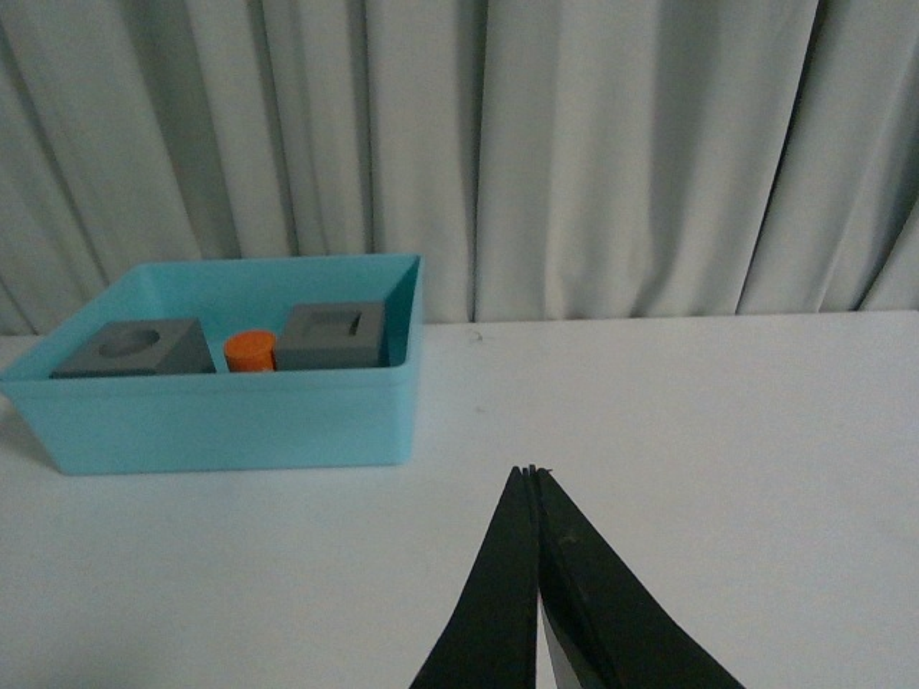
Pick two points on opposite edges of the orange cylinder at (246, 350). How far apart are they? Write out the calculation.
Physical span ≈ 4.2 cm
Opposite edges: (224, 350), (272, 350)
Span in pixels = 272 − 224 = 48 px
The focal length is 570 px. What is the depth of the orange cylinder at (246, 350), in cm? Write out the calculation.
Distance from the camera = focal length × physical span / span in pixels = 570 × 4.2 / 48 = 49.9 cm
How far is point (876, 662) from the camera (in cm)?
33.7
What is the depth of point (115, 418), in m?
0.446
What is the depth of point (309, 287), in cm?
64.0
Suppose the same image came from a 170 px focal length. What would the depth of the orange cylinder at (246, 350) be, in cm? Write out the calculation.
Distance from the camera = focal length × physical span / span in pixels = 170 × 4.2 / 48 = 14.9 cm
